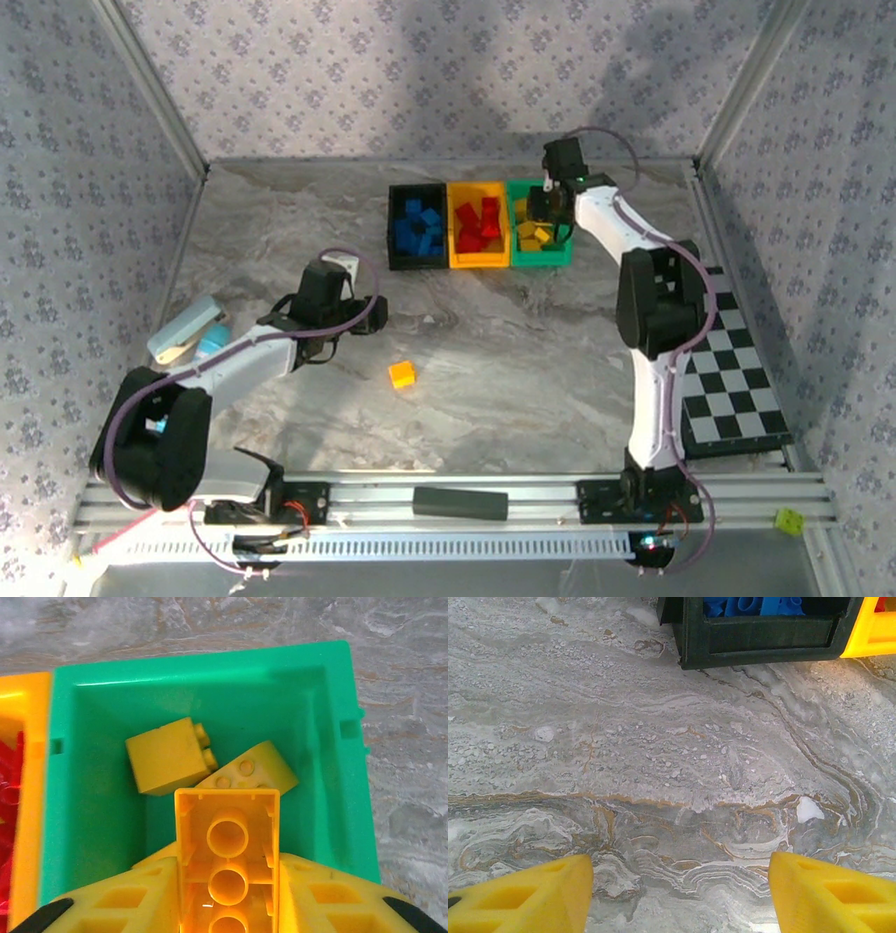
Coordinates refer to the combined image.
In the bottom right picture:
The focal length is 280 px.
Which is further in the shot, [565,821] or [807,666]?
[807,666]

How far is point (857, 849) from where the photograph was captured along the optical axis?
0.190 m

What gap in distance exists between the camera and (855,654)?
0.198m

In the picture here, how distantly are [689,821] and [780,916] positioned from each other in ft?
0.291

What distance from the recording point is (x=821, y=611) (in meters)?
0.193

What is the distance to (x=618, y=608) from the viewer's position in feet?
0.655

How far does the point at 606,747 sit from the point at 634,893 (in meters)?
0.086

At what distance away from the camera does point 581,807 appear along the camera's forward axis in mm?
158

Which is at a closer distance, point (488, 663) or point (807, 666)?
point (488, 663)

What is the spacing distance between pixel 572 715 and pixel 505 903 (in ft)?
0.401

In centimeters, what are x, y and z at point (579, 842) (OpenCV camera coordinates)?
(-5.3, 4.3, 15.3)

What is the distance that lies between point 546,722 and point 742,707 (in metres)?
0.133

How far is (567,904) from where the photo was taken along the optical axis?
0.074 meters

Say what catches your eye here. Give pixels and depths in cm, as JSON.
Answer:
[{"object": "black container", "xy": [763, 638], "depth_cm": 17.3}]

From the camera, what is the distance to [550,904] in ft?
0.214

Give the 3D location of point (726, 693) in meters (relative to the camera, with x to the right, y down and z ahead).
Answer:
(0.038, -0.053, 0.201)

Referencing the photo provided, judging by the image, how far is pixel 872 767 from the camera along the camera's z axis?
8.35 inches
